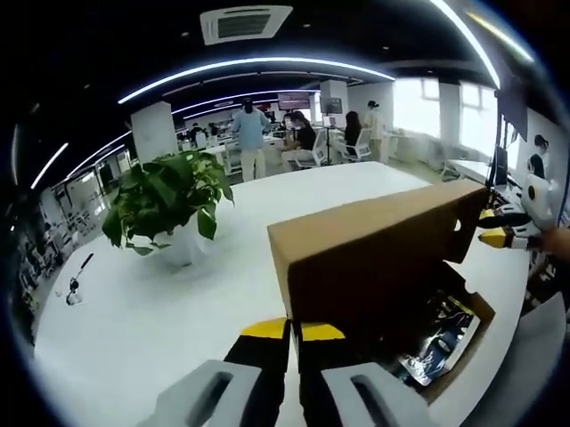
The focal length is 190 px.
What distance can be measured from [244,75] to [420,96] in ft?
14.494

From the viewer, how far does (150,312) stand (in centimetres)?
31.3

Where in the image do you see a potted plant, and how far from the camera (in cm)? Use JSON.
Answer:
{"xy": [165, 201], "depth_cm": 27.7}

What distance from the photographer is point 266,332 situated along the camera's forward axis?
88 mm

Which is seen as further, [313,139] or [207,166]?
[313,139]

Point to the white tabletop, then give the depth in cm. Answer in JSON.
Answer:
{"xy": [159, 320], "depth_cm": 29.9}

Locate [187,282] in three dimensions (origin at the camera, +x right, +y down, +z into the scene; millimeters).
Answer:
(-261, 125, 396)

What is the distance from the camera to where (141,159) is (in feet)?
11.609

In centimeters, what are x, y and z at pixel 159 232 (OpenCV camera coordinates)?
(-29.3, 0.2, 33.5)

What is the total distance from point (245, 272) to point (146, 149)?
549.1 cm

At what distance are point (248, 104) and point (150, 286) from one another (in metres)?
2.635

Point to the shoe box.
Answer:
[374, 236]

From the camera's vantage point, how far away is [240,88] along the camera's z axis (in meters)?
4.479

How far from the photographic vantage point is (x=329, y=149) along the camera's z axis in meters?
3.295

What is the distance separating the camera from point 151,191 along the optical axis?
280mm

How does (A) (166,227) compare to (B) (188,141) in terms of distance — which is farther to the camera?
(B) (188,141)

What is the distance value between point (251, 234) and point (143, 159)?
17.487 ft

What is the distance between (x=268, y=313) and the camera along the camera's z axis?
1.063 feet

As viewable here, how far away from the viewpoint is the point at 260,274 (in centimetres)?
40.9

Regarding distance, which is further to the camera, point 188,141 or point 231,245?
point 188,141
